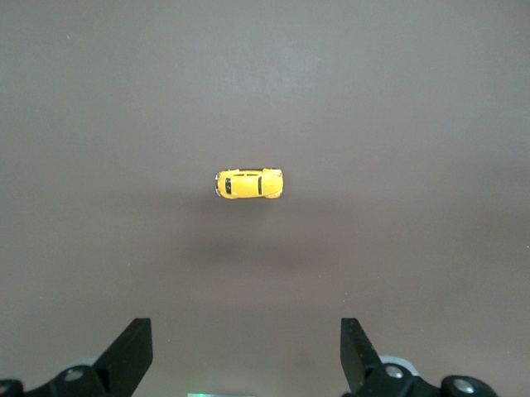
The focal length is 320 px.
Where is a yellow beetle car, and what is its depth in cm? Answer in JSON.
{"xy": [263, 182], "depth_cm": 50.8}
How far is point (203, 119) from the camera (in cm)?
50.9
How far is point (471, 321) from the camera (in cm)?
60.5
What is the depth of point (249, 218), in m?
0.55
